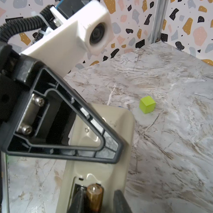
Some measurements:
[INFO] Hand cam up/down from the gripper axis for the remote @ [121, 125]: up
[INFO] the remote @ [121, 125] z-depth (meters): 0.104
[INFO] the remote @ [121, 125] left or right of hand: right
